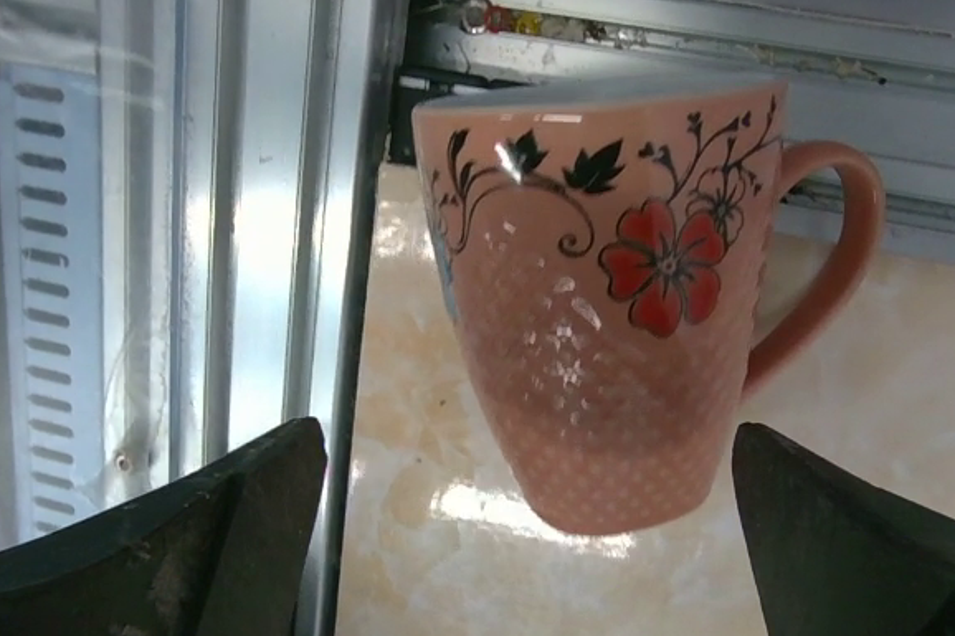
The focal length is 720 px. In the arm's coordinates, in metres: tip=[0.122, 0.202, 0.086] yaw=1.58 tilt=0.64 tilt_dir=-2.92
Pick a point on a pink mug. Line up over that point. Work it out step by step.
Pink mug: at (605, 184)
Spot straight below the gripper: (529, 427)
Error right in the image ≈ 0.015 m
Error up in the image ≈ 0.053 m
Image right, in the arm's axes = (cos(yaw), sin(yaw)) = (cos(1.58), sin(1.58)) = (-0.009, 1.000)
Image up, in the arm's axes = (-sin(yaw), cos(yaw)) = (-1.000, -0.009)
Move = error right * image right + error up * image up = 0.015 * (-0.009, 1.000) + 0.053 * (-1.000, -0.009) = (-0.053, 0.015) m
Goal = tip + move = (0.122, 0.202) + (-0.053, 0.015) = (0.069, 0.217) m
Length of the move = sqrt((-0.053)^2 + 0.015^2) = 0.055 m
Lined up already (within 0.02 m)? 0.055 >= 0.02, so no
